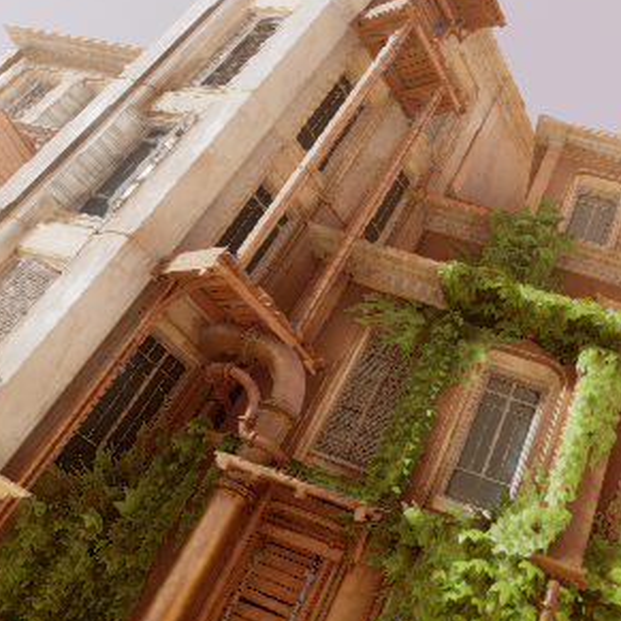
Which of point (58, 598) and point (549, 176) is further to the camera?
point (549, 176)

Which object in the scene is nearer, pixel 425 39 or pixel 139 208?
pixel 139 208

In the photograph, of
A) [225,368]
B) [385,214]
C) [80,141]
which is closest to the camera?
[225,368]

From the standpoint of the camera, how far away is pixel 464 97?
19209mm

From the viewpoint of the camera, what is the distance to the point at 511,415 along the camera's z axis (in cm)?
1158

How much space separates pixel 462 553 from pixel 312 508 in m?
2.41

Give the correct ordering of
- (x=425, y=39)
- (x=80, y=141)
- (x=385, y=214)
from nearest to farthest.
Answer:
(x=80, y=141), (x=425, y=39), (x=385, y=214)

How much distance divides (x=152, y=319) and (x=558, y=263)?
9592mm

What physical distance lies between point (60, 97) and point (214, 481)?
16.0 m

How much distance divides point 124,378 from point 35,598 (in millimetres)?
3510

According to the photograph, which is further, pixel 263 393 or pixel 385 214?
pixel 385 214

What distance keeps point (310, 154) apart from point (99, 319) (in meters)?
4.43

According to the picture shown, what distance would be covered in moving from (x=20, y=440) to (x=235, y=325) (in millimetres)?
3561

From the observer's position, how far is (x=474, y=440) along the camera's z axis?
11388 millimetres

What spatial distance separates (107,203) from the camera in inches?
510

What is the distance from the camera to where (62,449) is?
35.3 feet

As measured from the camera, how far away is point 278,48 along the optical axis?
13985 millimetres

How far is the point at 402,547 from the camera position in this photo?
387 inches

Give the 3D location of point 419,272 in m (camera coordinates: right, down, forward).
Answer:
(2.11, -0.71, 12.73)

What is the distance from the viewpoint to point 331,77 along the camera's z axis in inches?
585

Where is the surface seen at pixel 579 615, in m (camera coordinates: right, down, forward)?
(3.78, 4.29, 8.90)

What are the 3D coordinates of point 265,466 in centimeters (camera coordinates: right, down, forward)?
(-60, 234, 1035)

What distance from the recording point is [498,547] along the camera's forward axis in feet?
31.2
